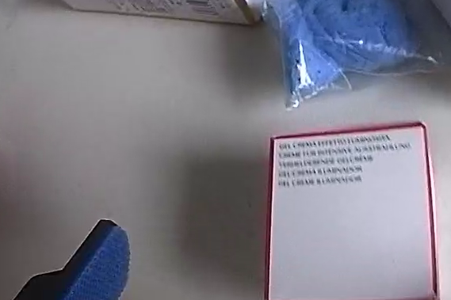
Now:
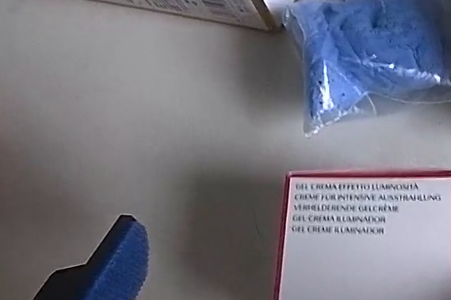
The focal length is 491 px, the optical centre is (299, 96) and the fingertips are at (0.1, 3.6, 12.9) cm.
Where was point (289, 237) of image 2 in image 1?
[276, 192]
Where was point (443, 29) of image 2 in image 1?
[408, 9]
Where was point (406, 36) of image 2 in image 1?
[373, 16]
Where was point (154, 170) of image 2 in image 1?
[148, 160]
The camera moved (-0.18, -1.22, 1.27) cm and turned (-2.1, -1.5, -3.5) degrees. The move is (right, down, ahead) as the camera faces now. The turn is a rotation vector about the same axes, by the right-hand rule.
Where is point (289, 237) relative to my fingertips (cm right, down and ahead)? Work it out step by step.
Match in image 1: (276, 192)
Lens distortion: small
Without the rotation = (276, 192) rotated by (2.1, 1.5, 3.5) degrees = (284, 172)
Parallax in y = 172 - 237 = -65 px
Pixels from centre = 172 - 96 = 76 px
Depth = (focal length × move down - pixels from centre × move ahead) / parallax = (491 × (-1.22) - 76 × 1.27) / (-65) = (-599.02 - 96.52) / (-65) = -695.54 / (-65) = 10.7 cm
Right of the camera = (x - centre x) × depth / focal length = (289 - 299) × 10.7 / 491 = -0.2 cm
Down from the camera = (y - centre y) × depth / focal length = (237 - 96) × 10.7 / 491 = 3.1 cm
Offset = (right, down, depth) - fingertips = (-0.2, 3.1, 10.7) - (0.1, 3.6, 12.9) = (-0.3, -0.5, -2.2) cm
Between the fingers? maybe
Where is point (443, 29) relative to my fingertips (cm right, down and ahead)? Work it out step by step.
Match in image 1: (408, 9)
Lens distortion: small
Without the rotation = (408, 9) rotated by (2.1, 1.5, 3.5) degrees = (428, -3)
Parallax in y = -3 - 29 = -32 px
Pixels from centre = -3 - 96 = -99 px
Depth = (focal length × move down - pixels from centre × move ahead) / parallax = (491 × (-1.22) - (-99) × 1.27) / (-32) = (-599.02 - (-125.73)) / (-32) = -473.29 / (-32) = 14.8 cm
Right of the camera ≈ 4.5 cm
Down from the camera ≈ -2.1 cm
Offset = (right, down, depth) - fingertips = (4.5, -2.1, 14.8) - (0.1, 3.6, 12.9) = (4.4, -5.7, 1.9) cm
Between the fingers? no
